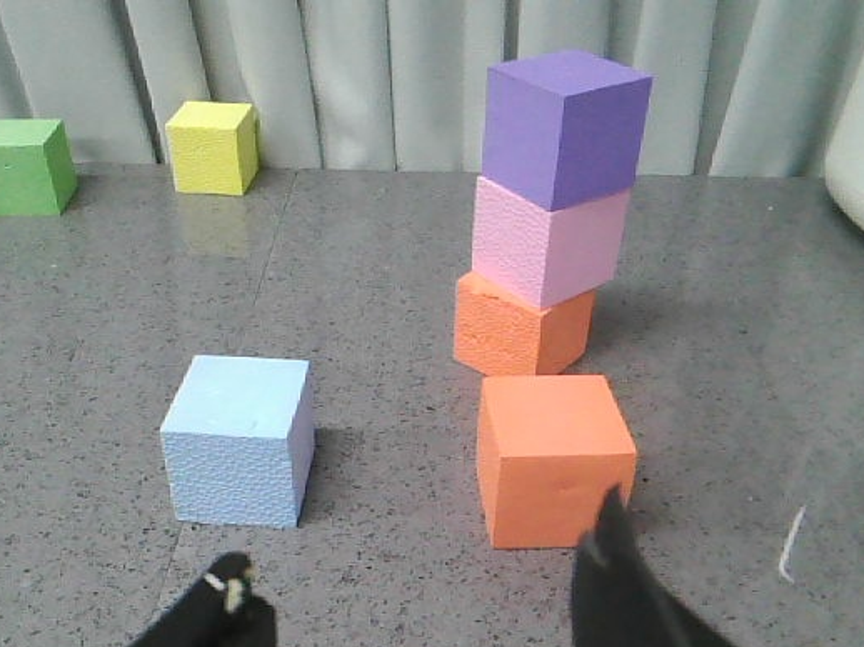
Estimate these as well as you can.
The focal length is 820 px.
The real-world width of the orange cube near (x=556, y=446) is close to 8 centimetres.
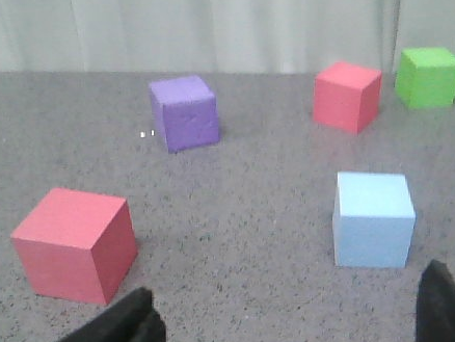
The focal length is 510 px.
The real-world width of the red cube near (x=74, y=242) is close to 9 centimetres.
